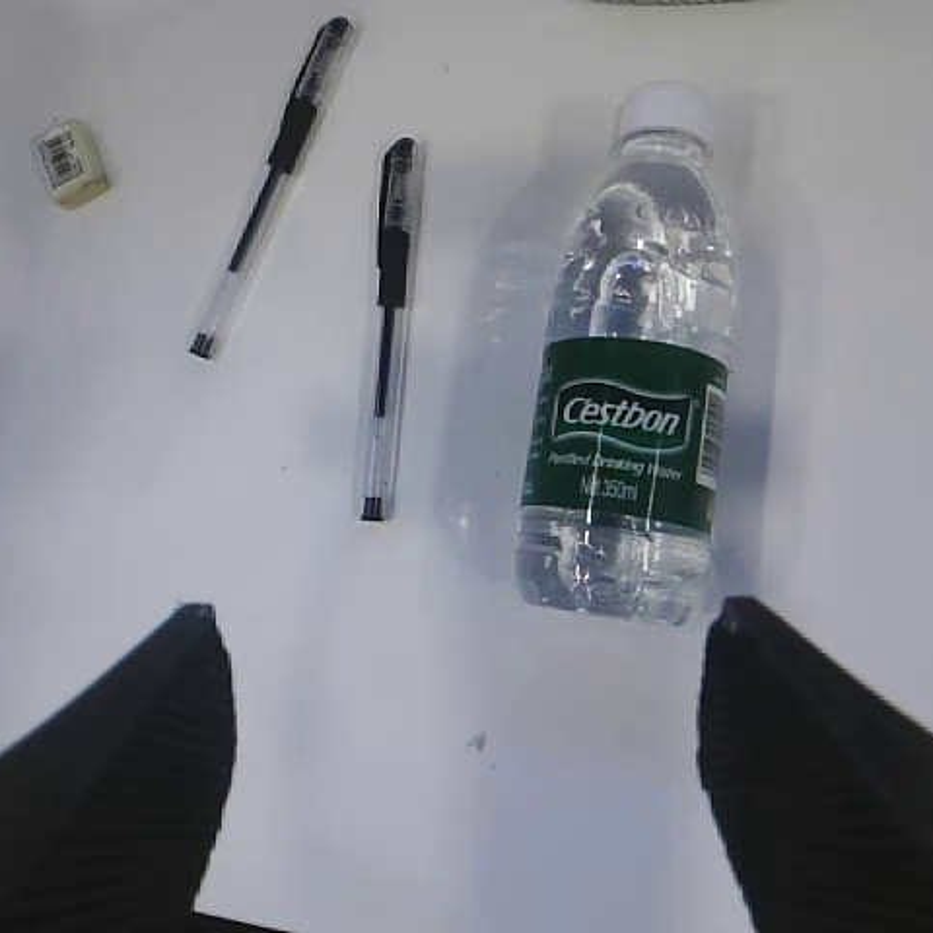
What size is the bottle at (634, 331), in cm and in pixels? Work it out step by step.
True size: about 17.4 cm
Edges: (608, 614), (658, 84)
Size in the image = sqrt((658 - 608)^2 + (614 - 84)^2) = 532 px
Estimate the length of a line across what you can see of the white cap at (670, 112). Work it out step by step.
True size: about 3.0 cm
Edges: (621, 109), (713, 115)
Size in the image = sqrt((713 - 621)^2 + (115 - 109)^2) = 92 px
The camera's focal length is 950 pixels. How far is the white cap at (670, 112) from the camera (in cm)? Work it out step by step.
Depth = focal length * true size / size in the image = 950 * 3.0 / 92 = 31.0 cm
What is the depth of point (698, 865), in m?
0.306
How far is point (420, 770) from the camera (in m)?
0.331
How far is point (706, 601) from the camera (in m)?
0.321
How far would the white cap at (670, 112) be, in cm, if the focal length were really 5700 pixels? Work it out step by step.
Depth = focal length * true size / size in the image = 5700 * 3.0 / 92 = 185.9 cm
